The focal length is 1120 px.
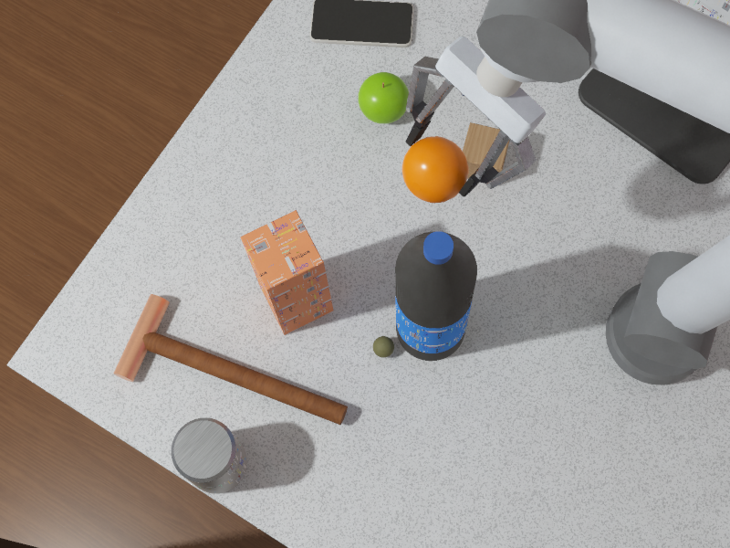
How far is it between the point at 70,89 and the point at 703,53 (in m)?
1.934

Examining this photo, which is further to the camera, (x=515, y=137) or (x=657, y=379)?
(x=657, y=379)

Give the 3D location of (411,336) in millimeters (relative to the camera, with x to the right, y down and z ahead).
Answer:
(55, 74, 1326)

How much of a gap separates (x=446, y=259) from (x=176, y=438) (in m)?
0.388

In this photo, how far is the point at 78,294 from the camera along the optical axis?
4.762ft

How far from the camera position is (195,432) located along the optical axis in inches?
50.39

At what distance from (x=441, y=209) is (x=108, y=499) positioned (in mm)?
1128

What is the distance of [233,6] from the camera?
2.592 metres

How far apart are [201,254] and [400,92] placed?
13.15 inches

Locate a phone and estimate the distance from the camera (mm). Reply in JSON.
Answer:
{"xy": [362, 23], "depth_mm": 1552}

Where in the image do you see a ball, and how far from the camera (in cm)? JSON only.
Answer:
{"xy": [383, 346], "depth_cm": 139.0}

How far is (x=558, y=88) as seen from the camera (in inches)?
59.92

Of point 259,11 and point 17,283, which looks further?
point 259,11

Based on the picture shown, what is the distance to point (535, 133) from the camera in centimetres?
150.2

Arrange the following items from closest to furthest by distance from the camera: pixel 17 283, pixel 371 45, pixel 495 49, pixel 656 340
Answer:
pixel 495 49
pixel 656 340
pixel 371 45
pixel 17 283

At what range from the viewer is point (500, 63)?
0.957 m

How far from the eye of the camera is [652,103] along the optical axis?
1.500 meters

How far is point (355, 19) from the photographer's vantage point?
1555 mm

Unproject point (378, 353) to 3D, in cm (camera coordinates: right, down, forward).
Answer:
(1.6, 9.9, 139.6)
